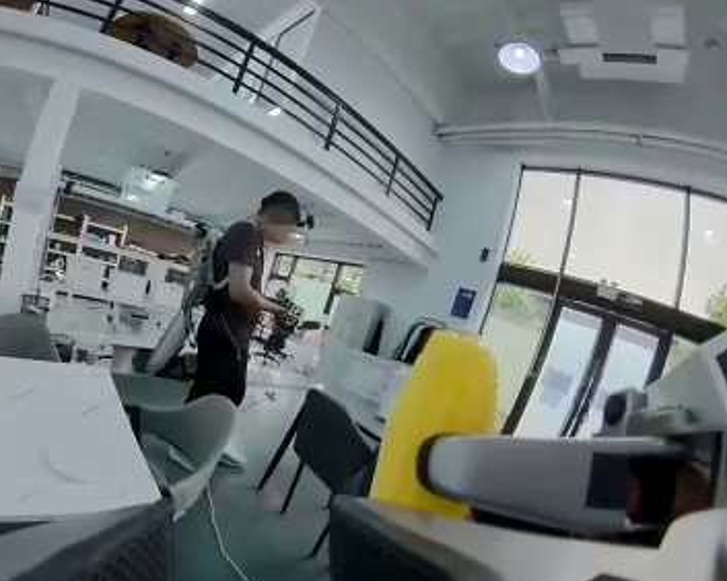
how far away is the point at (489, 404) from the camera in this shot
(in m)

0.129 metres from the camera.

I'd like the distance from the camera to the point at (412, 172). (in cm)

Depth: 477.7 centimetres.

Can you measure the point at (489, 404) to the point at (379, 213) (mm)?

Approximately 4131 millimetres.

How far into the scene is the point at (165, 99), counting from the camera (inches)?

81.2 inches.

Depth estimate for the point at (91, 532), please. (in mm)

I'd estimate 44 millimetres.

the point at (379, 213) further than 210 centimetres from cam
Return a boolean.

True

